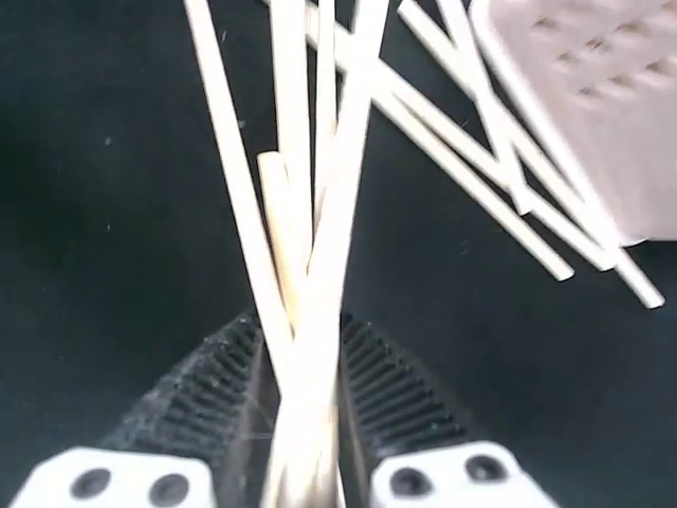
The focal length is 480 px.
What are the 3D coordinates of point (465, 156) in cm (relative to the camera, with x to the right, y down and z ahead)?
(6.2, -4.2, 22.3)

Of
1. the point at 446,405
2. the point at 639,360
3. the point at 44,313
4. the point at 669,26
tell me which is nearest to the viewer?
the point at 446,405

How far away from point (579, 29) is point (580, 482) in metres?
0.214

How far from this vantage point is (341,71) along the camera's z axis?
0.204 metres

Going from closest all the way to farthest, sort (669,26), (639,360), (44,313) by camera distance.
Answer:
(669,26) < (44,313) < (639,360)

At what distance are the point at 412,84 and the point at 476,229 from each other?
0.073 m

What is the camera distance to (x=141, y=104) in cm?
19.4

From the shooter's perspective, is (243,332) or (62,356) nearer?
(243,332)

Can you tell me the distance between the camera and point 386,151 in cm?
21.6

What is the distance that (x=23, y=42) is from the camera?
0.604 feet

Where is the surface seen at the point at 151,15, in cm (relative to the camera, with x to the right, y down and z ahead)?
(-7.2, -9.3, 19.4)

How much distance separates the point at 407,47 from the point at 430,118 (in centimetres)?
3.3

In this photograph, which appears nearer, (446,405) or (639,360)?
(446,405)

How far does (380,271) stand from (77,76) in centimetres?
14.7

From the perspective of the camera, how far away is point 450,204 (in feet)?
0.733

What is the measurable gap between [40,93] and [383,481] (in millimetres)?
190

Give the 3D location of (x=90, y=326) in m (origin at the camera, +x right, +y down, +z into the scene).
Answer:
(-0.097, 0.031, 0.193)

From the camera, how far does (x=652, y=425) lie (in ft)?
0.829

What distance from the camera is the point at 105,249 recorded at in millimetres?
193

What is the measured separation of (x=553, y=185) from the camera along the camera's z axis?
23.0 centimetres

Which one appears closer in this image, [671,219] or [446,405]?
[446,405]

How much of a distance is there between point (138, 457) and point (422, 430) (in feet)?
0.164

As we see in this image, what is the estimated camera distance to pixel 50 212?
7.42 inches
